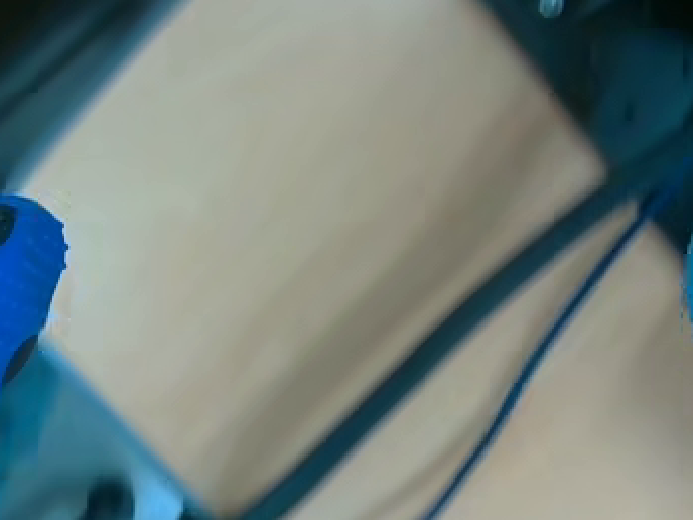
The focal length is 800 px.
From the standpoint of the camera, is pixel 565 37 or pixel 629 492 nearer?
pixel 565 37

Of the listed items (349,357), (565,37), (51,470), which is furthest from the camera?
(51,470)

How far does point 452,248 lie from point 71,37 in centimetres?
32.9

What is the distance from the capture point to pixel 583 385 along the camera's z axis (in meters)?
0.367

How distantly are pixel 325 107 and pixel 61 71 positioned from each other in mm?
323

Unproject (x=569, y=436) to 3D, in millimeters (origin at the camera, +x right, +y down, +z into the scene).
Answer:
(101, 80, 372)

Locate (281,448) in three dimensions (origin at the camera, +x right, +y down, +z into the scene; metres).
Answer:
(-0.030, 0.085, 0.367)

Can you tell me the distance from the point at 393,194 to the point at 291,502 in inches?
5.68

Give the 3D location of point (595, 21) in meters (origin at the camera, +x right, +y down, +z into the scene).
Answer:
(0.102, -0.098, 0.325)

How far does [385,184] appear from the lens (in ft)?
1.122

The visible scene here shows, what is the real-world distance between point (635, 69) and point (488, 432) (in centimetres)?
17.2

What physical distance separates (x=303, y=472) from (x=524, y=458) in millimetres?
102

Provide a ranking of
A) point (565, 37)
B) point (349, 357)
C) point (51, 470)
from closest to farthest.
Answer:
1. point (565, 37)
2. point (349, 357)
3. point (51, 470)

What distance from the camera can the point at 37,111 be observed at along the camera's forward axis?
24.18 inches

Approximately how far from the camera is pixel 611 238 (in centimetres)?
35.1

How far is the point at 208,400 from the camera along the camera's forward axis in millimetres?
359

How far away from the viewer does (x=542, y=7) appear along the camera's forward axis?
31.5 centimetres

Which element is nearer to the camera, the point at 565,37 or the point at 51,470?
the point at 565,37

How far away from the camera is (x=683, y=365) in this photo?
0.367 m

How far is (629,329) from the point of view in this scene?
1.188 ft

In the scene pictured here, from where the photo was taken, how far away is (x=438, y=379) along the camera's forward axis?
14.27 inches

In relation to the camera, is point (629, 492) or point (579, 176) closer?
point (579, 176)

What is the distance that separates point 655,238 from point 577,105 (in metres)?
0.069
